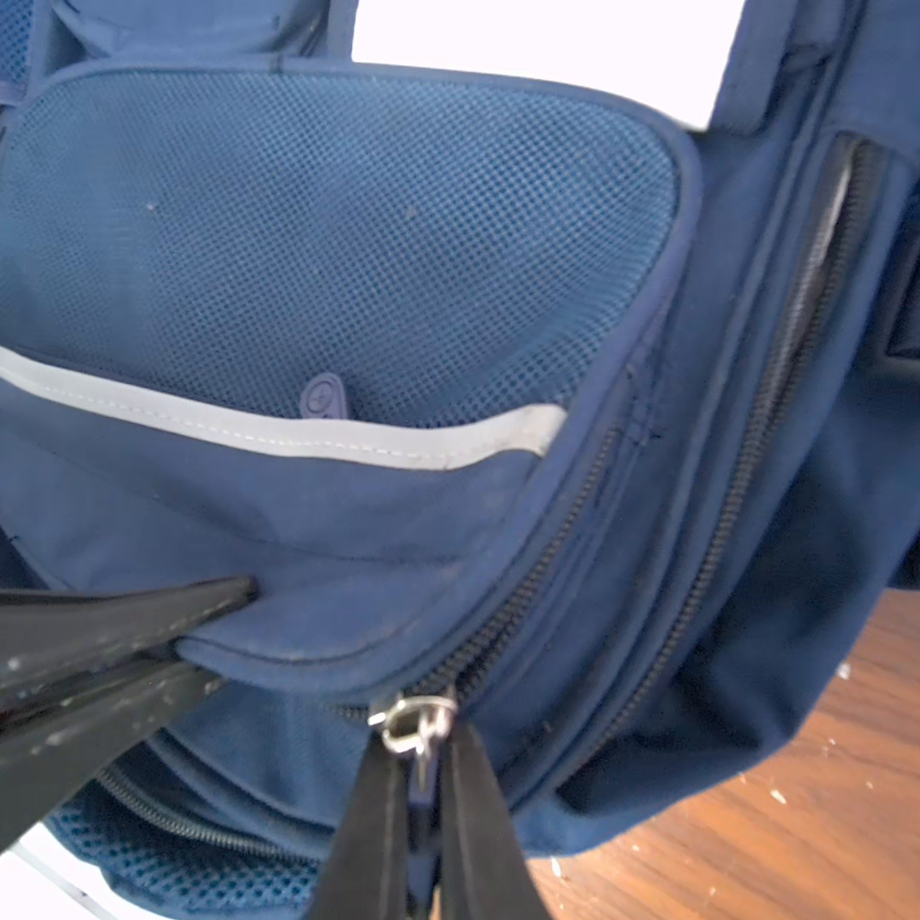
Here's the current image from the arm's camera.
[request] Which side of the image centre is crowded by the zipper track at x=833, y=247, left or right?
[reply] right
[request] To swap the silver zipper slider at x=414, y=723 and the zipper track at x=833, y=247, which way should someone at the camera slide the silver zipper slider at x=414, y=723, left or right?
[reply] right
